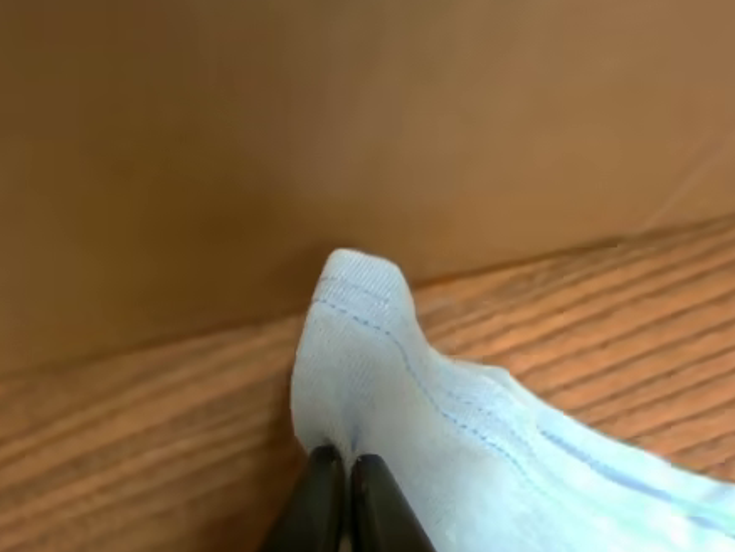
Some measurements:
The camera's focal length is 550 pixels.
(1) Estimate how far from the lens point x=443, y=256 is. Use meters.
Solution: 0.164 meters or so.
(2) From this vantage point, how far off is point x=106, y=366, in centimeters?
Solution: Maybe 16.5 centimeters.
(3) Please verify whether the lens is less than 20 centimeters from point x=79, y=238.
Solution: Yes.
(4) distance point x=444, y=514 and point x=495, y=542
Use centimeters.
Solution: Around 1.5 centimeters, point to point.
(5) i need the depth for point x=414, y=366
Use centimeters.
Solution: 16.0 centimeters, roughly.
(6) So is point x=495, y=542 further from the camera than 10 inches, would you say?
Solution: No.
